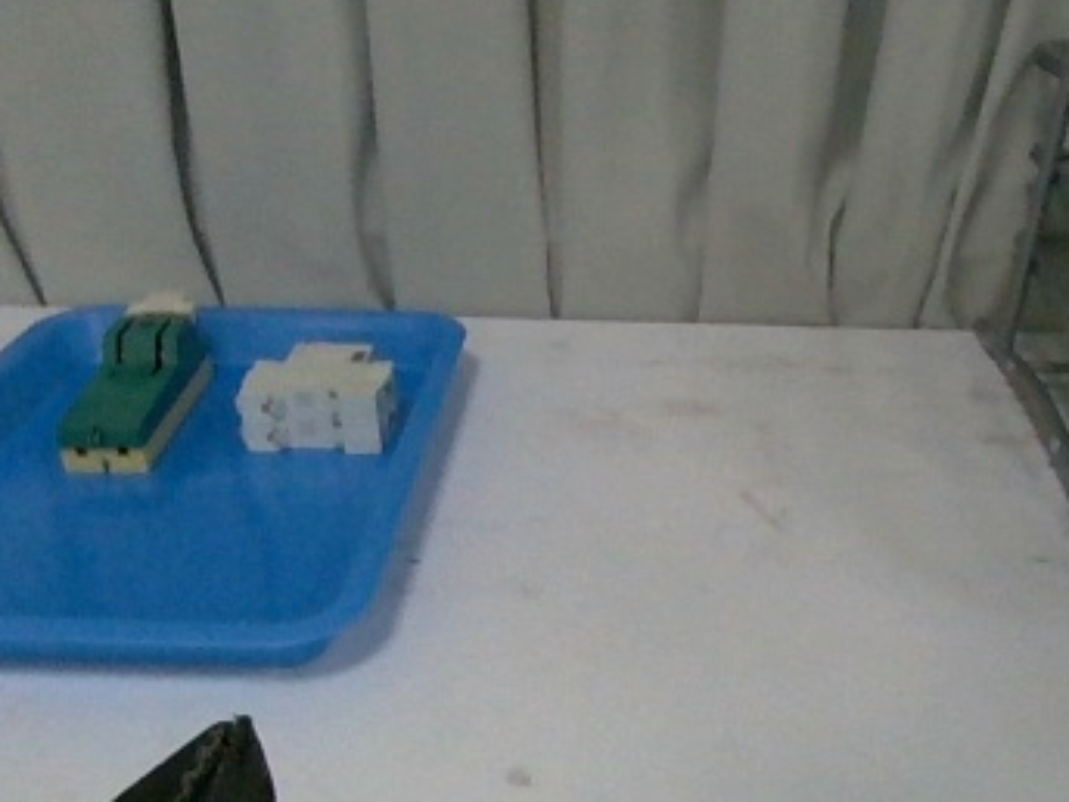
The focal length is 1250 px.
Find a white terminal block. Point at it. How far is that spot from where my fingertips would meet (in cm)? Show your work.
Where the fingertips would meet: at (747, 734), depth ≈ 10.2 cm
White terminal block: at (334, 393), depth ≈ 64.3 cm
Forward = object depth − fingertip depth = 64.3 − 10.2 = 54.1 cm
Right of the fingertips ≈ -16.7 cm
Down from the fingertips ≈ -6.3 cm
Total distance = √(forward² + right² + down²) = √(54.1² + (-16.7)² + (-6.3)²) = 57.0 cm
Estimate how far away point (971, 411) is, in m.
0.718
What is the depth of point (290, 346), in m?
0.748
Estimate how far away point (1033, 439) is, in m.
0.688
